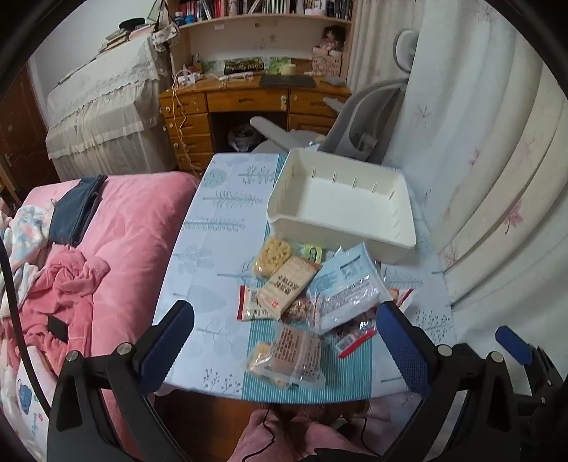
distance camera the pink bed located at column 117, row 249
Give it in meters. Just the number.
=> 0.605
What's the distance to the pale blue tree-print cloth located at column 217, row 227 from the camera position? Give it in meters. Just the number.
=> 0.502
Distance of the pale blue bag located at column 345, row 288 from the lens? Give it in meters. Just the number.
=> 0.360
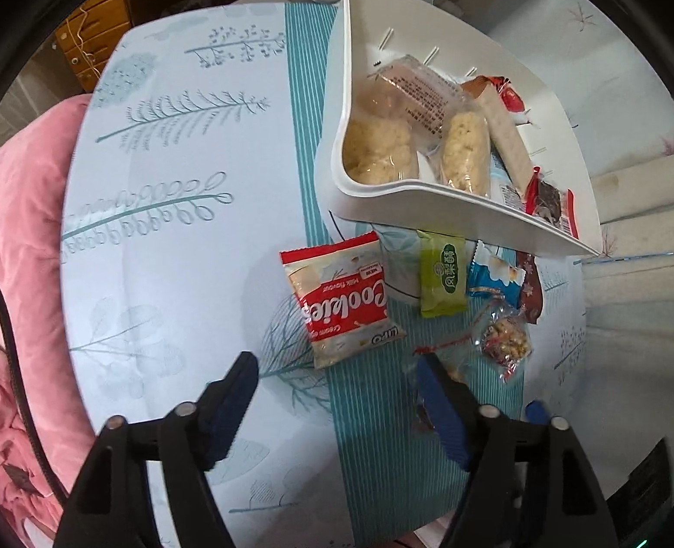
distance camera the spot at pixel column 162, row 137
Give it in meters. Just the number.
=> 0.161
What's the distance to the spot at pixel column 228, row 234 from the camera position? Give it in meters. Just the number.
=> 0.171
Distance of the spot at pixel column 404, row 211 from the lens? Give it in meters. Just the number.
=> 0.157
